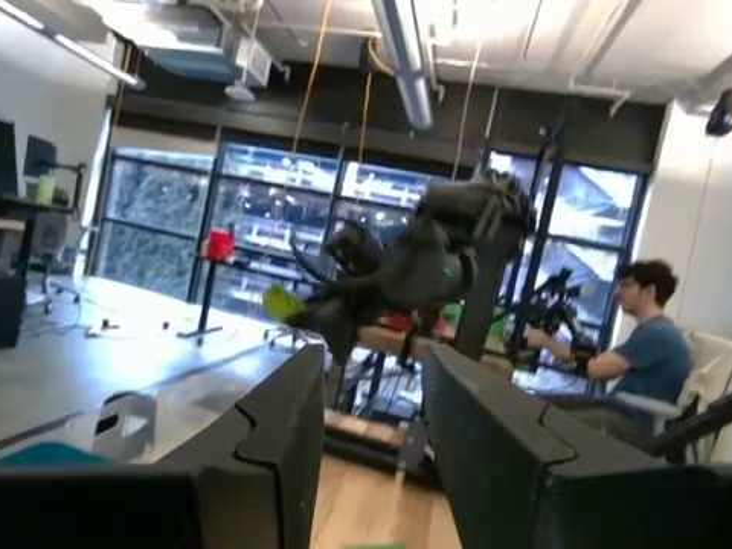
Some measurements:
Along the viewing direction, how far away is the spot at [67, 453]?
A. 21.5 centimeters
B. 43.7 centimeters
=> B.
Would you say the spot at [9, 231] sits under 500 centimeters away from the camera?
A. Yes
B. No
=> A.
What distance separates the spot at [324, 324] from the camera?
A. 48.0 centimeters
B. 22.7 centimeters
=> A.
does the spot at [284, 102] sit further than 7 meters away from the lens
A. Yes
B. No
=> B.
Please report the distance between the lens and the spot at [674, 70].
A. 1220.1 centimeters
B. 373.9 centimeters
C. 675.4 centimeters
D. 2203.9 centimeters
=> B.
